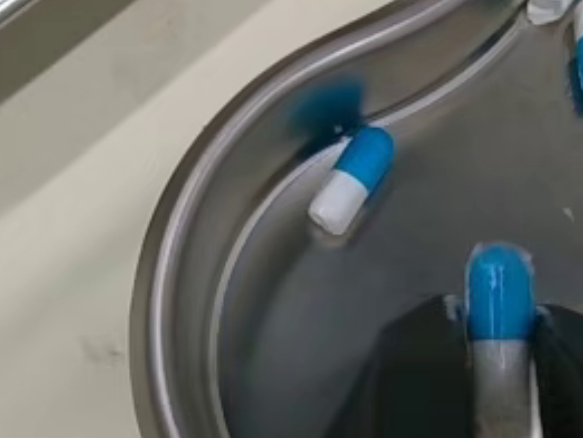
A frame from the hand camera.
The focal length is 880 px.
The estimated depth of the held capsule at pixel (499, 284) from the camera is 10.5cm.
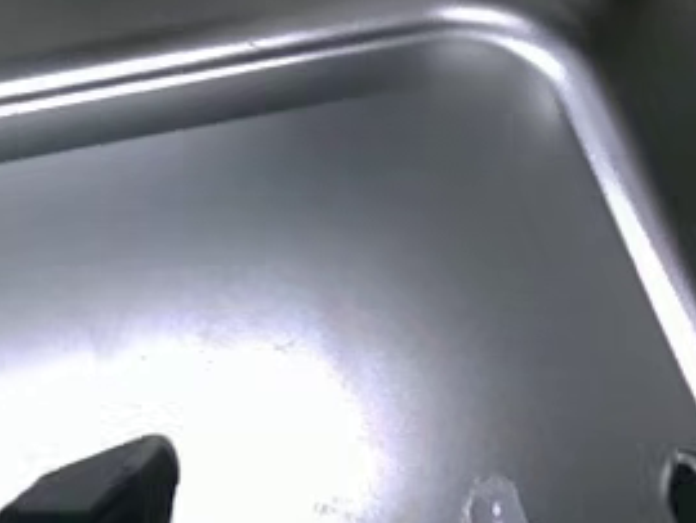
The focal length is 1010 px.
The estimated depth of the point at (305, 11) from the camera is 18.7cm.
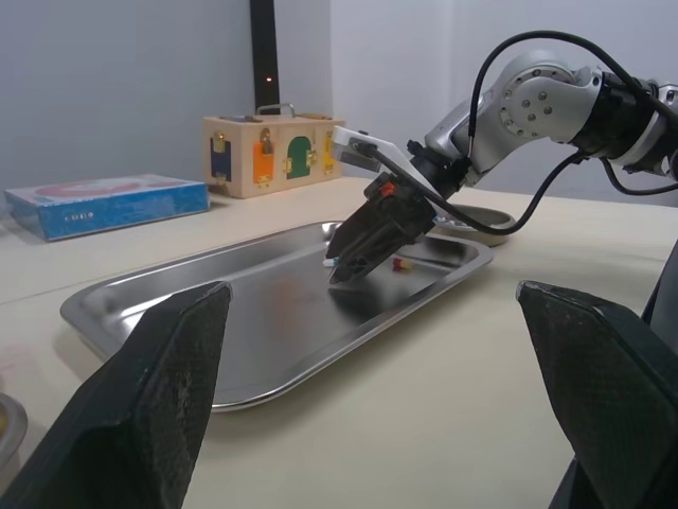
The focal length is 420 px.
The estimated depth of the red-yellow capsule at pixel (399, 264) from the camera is 39.3cm.
